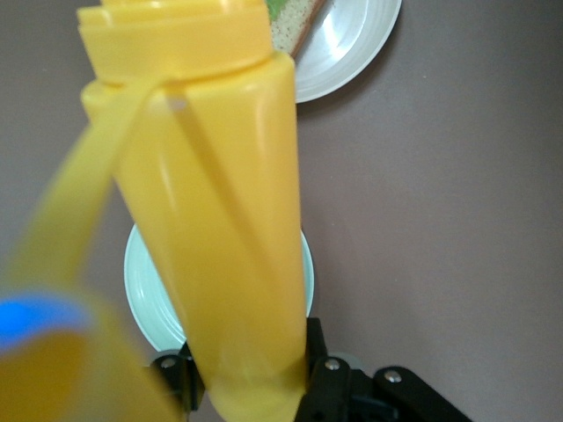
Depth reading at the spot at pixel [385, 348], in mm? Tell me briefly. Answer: Its depth is about 311 millimeters.
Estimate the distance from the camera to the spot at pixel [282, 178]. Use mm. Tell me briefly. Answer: That's 80 millimeters.
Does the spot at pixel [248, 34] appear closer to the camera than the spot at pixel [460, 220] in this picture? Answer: Yes
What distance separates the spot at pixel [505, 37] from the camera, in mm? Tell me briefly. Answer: About 284 millimeters from the camera.
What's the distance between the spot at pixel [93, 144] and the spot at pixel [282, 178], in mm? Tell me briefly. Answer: Somewhere around 39 millimeters.
